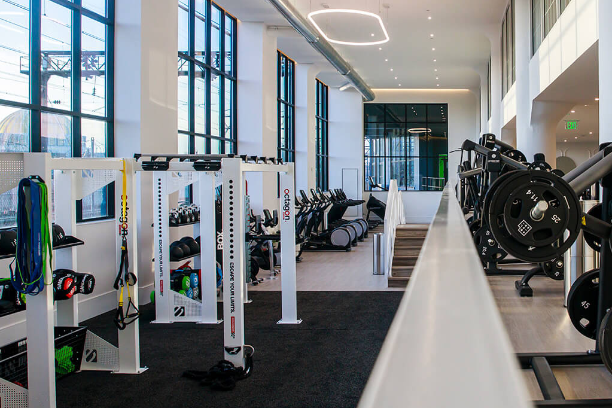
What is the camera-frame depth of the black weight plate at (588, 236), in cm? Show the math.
Edges: (597, 203), (596, 251)
Actual size across the line of sight ≈ 33.0 cm
Size in pixels = √((597 - 596)² + (251 - 203)²) = 48 px
Focal length ≈ 570 px
Distance = focal length · actual size / size in pixels = 570 · 33.0 / 48 = 391.9 cm
